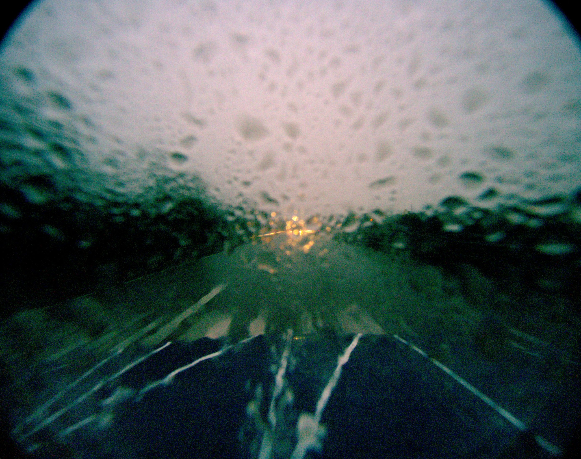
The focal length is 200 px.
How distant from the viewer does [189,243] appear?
1895 cm

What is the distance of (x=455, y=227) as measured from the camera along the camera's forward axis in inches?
1088

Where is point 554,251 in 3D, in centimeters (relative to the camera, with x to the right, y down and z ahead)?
(640, 47, 497)

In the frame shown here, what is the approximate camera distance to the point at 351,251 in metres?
14.6

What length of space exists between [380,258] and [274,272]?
19.4 ft

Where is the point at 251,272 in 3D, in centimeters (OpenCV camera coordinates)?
(-164, 166, 827)

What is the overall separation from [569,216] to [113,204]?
48940 mm

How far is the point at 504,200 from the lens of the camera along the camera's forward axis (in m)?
22.0

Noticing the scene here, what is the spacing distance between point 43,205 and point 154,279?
37.5 feet

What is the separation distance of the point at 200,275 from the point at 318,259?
5.91 metres

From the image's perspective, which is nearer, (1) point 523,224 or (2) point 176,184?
(2) point 176,184

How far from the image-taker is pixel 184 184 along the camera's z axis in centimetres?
2047

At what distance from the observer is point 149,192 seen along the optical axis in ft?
120

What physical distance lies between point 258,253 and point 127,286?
28.5 feet

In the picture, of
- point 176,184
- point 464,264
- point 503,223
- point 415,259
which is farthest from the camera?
point 503,223

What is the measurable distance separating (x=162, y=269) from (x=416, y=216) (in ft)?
136

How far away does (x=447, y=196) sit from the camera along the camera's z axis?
9.07 ft

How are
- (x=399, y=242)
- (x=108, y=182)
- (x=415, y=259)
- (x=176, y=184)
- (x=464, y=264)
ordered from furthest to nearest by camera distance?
(x=108, y=182)
(x=176, y=184)
(x=399, y=242)
(x=415, y=259)
(x=464, y=264)

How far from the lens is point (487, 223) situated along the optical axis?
79.8 feet

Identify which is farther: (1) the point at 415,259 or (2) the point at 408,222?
(2) the point at 408,222

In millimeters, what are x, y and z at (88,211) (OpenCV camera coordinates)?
(-24756, -2533, 24881)

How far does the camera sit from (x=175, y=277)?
8069mm

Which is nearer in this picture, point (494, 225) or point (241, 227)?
point (494, 225)
